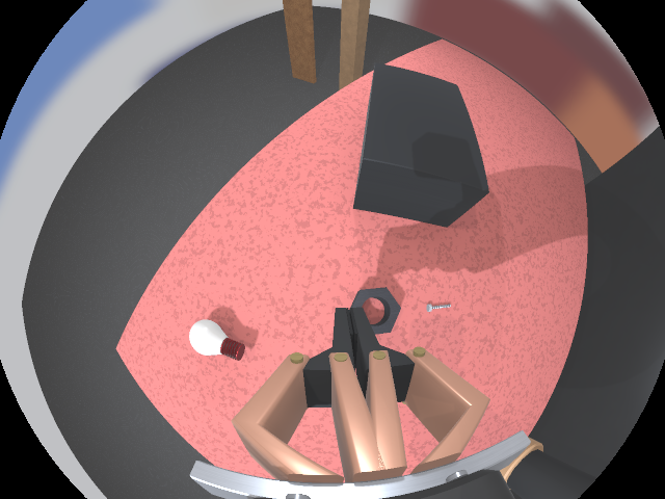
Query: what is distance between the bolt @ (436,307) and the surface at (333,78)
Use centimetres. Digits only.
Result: 210.9
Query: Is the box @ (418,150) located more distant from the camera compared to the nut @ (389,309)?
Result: No.
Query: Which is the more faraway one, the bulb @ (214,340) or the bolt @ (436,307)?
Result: bolt
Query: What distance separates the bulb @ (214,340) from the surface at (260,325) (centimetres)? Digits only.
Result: 4.6
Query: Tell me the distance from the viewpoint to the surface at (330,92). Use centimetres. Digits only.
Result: 148.4
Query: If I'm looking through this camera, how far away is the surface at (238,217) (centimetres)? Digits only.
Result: 21.6
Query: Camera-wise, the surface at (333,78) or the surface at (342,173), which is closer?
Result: surface at (342,173)
